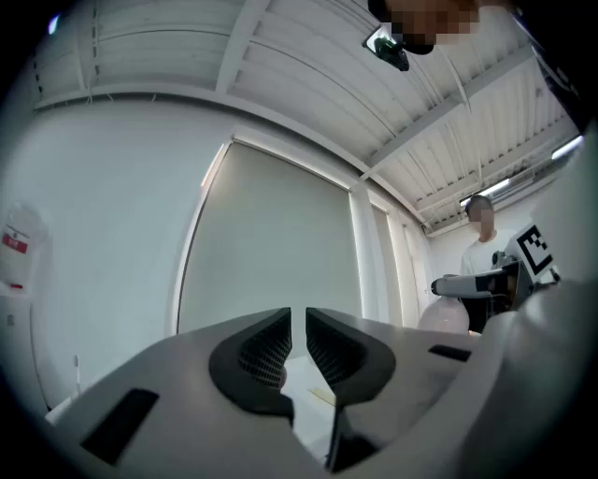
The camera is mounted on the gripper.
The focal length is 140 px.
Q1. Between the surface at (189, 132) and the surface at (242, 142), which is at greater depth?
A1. The surface at (242, 142)

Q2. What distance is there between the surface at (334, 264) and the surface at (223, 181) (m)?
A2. About 1.28 meters

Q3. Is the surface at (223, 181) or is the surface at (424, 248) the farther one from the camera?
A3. The surface at (424, 248)

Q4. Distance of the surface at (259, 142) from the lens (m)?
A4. About 1.31 meters

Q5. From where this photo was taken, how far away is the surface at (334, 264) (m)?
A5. About 1.39 meters

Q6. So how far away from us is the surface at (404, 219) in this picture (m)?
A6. About 2.60 meters

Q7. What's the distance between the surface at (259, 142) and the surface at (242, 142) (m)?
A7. About 0.18 meters

